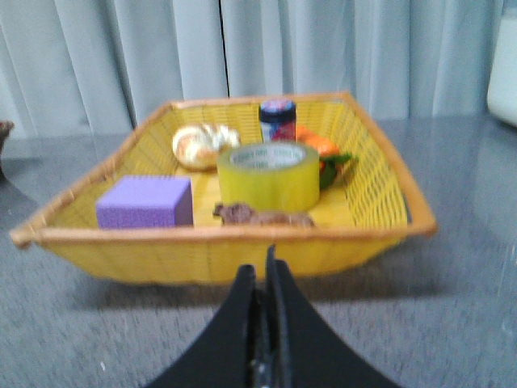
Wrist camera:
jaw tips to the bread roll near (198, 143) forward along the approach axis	403 mm.
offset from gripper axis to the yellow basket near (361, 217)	Right: 92 mm; down: 86 mm.
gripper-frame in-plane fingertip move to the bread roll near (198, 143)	Left: 81 mm; down: 60 mm.
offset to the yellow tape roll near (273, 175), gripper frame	Right: 12 mm; down: 54 mm; forward: 260 mm.
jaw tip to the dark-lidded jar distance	392 mm.
